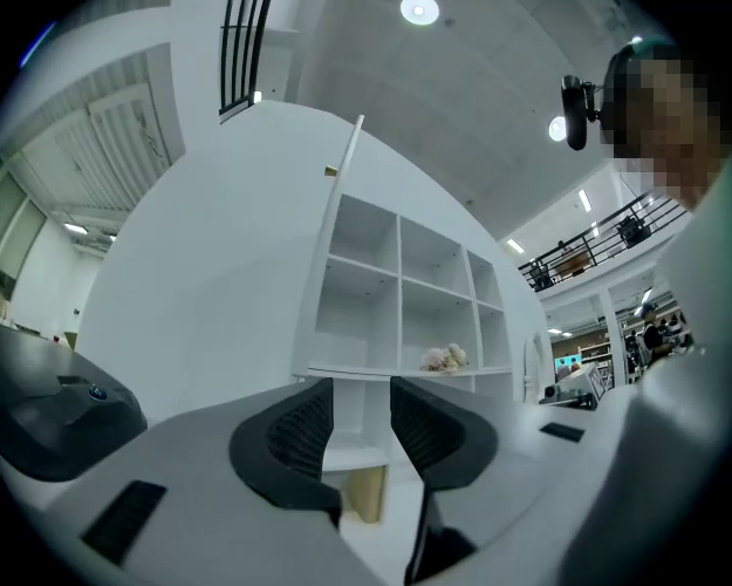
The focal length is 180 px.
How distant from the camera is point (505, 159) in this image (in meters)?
3.158

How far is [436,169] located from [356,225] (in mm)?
4503

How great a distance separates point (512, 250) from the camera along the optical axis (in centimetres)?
505.2

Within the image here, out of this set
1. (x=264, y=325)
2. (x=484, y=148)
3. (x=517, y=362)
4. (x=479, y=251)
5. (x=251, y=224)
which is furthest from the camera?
(x=484, y=148)

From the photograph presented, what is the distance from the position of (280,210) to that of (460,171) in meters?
4.928

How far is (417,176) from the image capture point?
60.42 inches

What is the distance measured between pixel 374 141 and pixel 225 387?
2.298m

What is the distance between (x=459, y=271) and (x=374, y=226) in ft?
1.627

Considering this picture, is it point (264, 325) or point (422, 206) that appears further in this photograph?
point (422, 206)

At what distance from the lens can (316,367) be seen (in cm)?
42.0

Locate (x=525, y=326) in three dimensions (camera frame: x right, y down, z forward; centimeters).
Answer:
(156.7, 32.6, 138.7)

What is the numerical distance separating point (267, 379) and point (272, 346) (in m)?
0.121

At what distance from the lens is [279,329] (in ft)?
2.033

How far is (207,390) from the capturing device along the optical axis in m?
0.461

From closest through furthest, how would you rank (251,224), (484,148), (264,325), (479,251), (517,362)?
1. (264,325)
2. (251,224)
3. (517,362)
4. (479,251)
5. (484,148)

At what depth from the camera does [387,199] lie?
115.6 cm

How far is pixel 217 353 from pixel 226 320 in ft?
0.422

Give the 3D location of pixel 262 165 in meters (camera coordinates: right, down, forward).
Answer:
(-0.655, -0.818, 0.889)

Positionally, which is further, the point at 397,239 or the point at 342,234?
the point at 342,234

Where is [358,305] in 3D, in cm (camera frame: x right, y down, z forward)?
(-3.2, 5.5, 79.0)

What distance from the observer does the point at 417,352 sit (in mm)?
816

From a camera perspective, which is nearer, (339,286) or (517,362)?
(339,286)

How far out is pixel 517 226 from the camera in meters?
4.397
